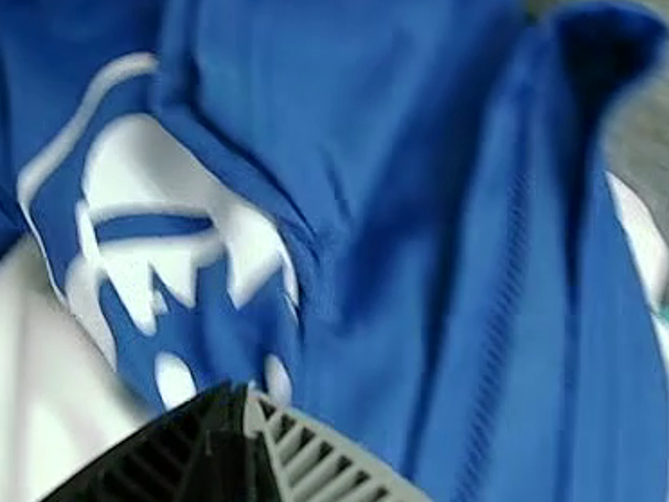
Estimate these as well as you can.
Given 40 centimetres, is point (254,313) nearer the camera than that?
yes
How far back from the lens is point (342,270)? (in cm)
around 20.2 centimetres
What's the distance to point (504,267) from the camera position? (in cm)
around 20.2 centimetres
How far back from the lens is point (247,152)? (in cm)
around 20.1 centimetres
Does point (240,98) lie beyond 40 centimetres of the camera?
no
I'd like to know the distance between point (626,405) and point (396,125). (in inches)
around 3.5 inches
